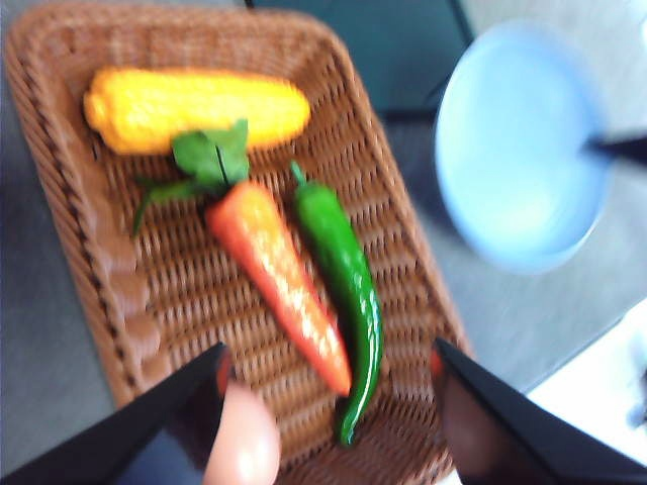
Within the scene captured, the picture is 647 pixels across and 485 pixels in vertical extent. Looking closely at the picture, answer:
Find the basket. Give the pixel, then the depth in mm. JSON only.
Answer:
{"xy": [112, 274], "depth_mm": 207}

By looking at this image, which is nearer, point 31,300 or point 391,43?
point 31,300

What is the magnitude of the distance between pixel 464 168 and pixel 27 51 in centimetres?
31.0

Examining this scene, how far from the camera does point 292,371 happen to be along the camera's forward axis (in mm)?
290

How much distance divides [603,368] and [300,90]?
404 mm

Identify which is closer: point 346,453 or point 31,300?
point 31,300

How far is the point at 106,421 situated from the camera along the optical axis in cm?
8.3

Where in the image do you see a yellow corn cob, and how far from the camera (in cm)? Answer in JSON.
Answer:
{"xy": [193, 106], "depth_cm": 24.5}

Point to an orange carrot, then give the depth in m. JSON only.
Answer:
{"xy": [278, 278], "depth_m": 0.267}

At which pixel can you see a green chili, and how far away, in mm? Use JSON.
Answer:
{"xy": [349, 293], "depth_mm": 299}

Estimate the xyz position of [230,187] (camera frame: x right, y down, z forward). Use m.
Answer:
(-0.061, -0.032, 0.266)

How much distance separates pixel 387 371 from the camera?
12.87 inches

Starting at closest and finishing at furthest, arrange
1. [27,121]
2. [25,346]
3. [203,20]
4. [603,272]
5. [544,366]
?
[27,121]
[25,346]
[203,20]
[544,366]
[603,272]

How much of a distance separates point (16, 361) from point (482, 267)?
0.346 m

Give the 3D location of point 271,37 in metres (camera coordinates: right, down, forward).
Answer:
(-0.041, -0.129, 0.291)

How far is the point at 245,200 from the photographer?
10.02 inches

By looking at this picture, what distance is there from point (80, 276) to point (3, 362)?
0.075 metres

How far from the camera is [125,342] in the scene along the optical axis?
0.196 metres

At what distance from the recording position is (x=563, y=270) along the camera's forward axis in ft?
1.572

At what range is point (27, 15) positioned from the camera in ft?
0.680

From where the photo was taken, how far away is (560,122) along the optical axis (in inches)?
16.97

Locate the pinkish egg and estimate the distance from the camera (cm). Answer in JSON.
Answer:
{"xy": [243, 444], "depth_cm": 22.5}
